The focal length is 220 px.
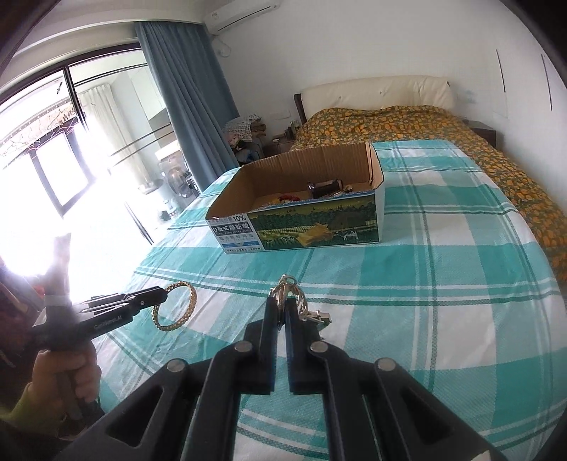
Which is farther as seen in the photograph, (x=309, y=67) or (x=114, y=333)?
(x=309, y=67)

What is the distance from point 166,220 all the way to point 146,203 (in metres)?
0.404

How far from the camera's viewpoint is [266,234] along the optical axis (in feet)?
1.107

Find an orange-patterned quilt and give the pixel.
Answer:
(460, 142)

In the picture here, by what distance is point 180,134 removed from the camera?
5.140ft

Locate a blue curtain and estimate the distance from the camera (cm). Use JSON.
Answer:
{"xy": [184, 96], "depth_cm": 144.7}

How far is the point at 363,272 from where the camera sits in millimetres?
265

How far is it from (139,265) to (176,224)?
173mm

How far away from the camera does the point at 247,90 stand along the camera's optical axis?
2.150 meters

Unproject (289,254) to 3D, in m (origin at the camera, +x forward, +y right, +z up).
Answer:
(0.342, 0.015, -0.014)

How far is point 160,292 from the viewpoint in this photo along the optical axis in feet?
0.774

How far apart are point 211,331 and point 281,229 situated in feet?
0.584

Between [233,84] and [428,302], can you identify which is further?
[233,84]

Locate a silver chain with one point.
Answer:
(299,300)

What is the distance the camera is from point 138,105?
204.4cm

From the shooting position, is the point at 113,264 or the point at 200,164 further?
the point at 113,264

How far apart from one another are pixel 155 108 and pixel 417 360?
3.213m

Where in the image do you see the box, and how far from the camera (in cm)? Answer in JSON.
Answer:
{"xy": [319, 227], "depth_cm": 30.3}

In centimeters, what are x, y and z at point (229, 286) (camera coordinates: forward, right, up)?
(32.9, -7.8, -6.3)

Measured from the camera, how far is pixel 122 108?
6.837 ft

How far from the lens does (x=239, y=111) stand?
7.829 ft
